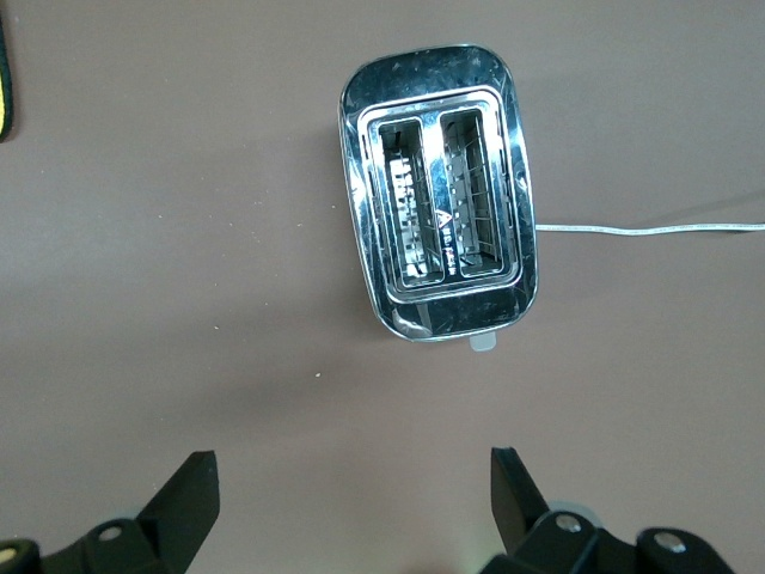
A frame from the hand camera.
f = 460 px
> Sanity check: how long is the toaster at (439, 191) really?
Based on the photo, the length of the toaster at (439, 191) is estimated at 244 mm.
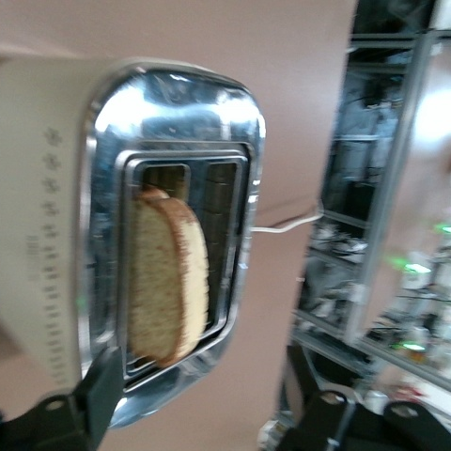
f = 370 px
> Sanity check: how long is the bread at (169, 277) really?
Based on the photo, the length of the bread at (169, 277) is estimated at 101 mm.
